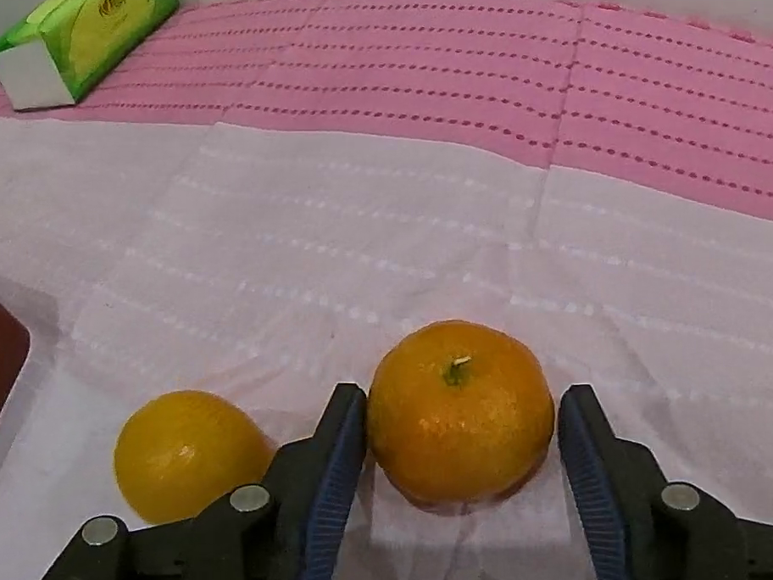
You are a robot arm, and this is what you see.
[INFO] width (the orange mandarin seen at (461,422)): 39 mm
[INFO] sensor-to-yellower mandarin seen at (184,451) distance: 92 mm
[INFO] the orange mandarin seen at (461,422) camera range: 94 mm
